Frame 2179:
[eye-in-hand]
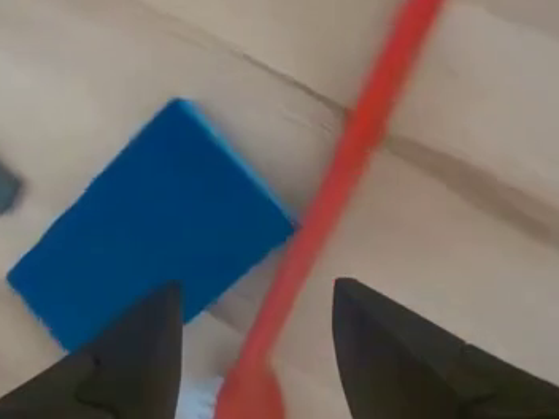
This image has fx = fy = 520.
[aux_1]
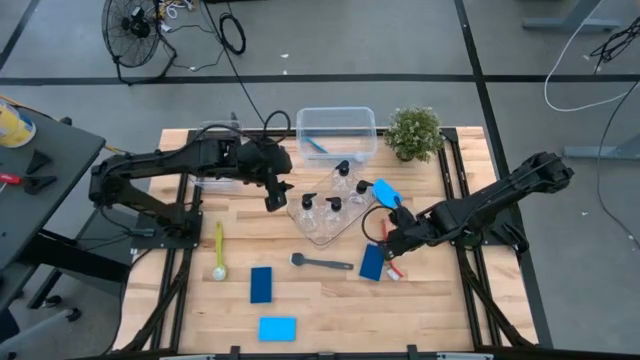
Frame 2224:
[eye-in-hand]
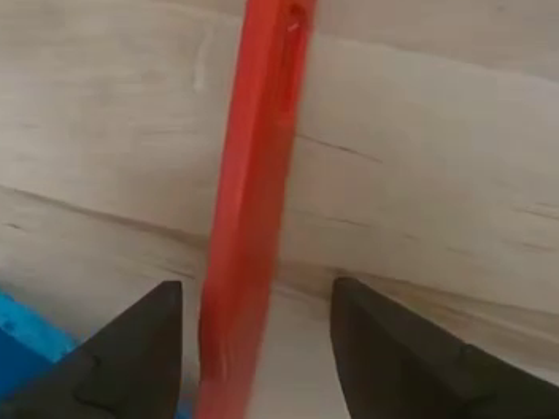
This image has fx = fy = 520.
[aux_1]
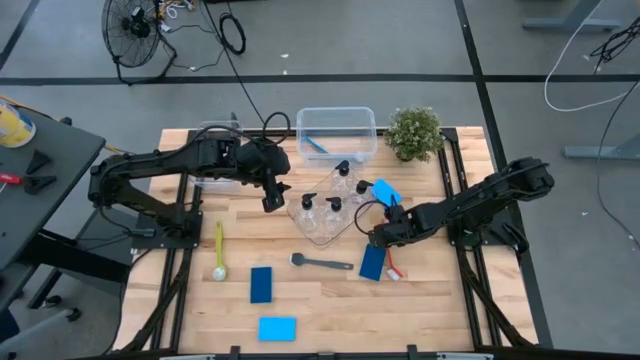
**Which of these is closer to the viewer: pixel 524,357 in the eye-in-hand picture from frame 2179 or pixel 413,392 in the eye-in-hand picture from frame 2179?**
Pixel 413,392 in the eye-in-hand picture from frame 2179

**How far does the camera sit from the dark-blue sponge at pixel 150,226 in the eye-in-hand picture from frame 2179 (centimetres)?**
18.9cm

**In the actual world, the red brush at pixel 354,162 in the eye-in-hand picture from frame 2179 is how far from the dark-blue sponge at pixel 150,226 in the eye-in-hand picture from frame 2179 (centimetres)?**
7.7cm

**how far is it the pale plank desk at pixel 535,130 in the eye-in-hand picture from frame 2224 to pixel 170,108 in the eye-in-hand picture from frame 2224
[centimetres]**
7.1cm

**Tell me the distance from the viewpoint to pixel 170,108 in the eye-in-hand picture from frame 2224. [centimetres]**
10.7cm

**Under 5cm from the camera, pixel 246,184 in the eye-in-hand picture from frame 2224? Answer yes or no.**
No

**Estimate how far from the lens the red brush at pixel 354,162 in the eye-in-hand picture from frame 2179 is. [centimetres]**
17.7cm

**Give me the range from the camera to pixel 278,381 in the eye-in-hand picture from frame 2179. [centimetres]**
20.1cm

